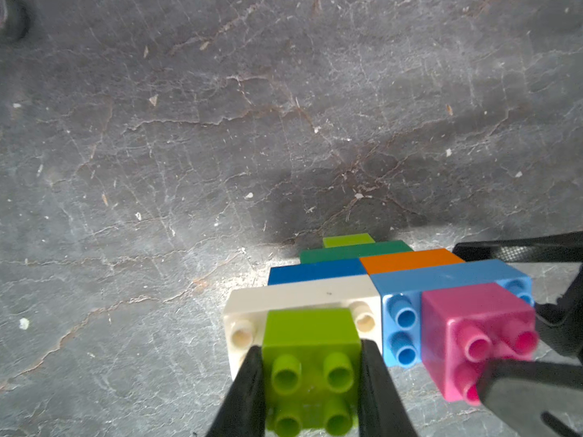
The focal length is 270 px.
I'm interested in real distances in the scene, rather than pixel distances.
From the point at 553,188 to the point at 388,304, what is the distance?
163 mm

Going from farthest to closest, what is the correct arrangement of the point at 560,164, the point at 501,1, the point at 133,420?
the point at 133,420 > the point at 560,164 > the point at 501,1

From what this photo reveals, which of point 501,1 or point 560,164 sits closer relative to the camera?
point 501,1

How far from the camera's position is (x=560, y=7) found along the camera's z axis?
151mm

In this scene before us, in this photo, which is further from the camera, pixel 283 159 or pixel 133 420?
pixel 133 420

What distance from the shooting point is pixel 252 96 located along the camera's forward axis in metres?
0.163

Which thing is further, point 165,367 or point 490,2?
point 165,367

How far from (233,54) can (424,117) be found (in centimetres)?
12.2

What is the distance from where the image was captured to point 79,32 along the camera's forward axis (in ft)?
0.510

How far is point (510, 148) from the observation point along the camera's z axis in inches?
6.68

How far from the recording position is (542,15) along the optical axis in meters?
0.152

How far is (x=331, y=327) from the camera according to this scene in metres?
0.094

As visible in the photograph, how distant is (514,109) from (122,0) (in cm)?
24.1

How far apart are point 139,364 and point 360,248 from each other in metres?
0.176

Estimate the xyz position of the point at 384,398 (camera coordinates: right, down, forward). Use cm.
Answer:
(2.4, 4.3, 6.9)

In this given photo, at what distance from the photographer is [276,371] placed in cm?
8.3

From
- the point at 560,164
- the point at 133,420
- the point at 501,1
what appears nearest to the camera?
the point at 501,1

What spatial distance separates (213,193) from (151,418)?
6.69 inches

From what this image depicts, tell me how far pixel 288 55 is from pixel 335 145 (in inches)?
2.21

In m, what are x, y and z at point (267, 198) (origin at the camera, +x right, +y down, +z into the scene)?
(-0.015, -0.013, 0.177)

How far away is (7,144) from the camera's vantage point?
0.169m

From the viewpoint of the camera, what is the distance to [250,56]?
0.518 feet

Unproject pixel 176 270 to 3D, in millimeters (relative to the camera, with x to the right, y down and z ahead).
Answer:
(-76, 32, 187)
